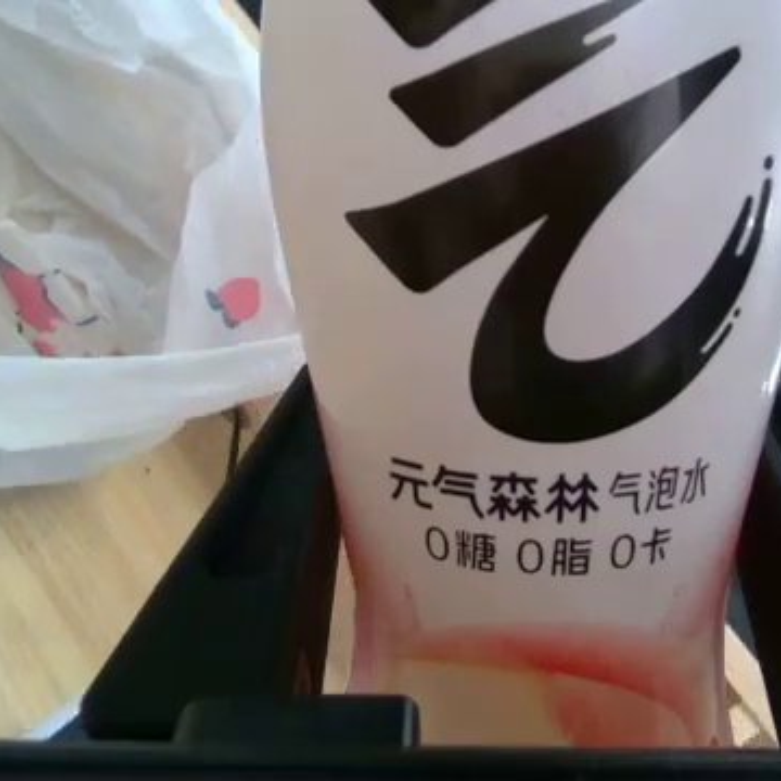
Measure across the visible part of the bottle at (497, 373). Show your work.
Real size ≈ 5.4 cm
Edge pixels: (311, 373), (779, 373)
Size in pixels = 779 − 311 = 468 px
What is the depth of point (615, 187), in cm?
6.3
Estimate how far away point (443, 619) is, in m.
0.088
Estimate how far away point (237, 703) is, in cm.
6.3
